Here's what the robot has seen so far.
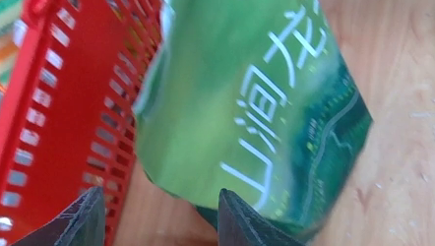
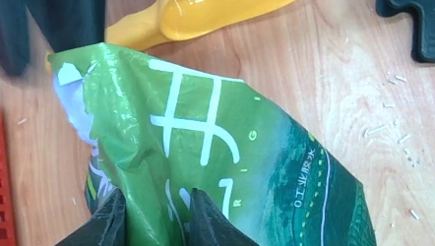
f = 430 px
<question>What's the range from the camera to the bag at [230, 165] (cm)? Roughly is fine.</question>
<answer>14 cm</answer>
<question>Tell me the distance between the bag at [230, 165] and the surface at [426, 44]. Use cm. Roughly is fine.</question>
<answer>21 cm</answer>
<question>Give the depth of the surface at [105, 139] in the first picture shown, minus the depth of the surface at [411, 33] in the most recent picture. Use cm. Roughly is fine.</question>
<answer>10 cm</answer>
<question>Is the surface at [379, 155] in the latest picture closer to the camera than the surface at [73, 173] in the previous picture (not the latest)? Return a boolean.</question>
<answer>True</answer>
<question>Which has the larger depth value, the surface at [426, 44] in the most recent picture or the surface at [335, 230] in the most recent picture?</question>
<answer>The surface at [426, 44] in the most recent picture</answer>
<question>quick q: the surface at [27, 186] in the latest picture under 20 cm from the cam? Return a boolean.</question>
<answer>False</answer>
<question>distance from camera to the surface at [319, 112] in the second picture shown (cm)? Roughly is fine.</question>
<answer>31 cm</answer>
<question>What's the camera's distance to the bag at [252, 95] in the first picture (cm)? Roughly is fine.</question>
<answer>26 cm</answer>
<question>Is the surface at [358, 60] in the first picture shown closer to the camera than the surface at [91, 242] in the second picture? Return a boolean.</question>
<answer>False</answer>
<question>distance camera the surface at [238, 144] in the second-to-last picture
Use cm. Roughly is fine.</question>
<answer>25 cm</answer>
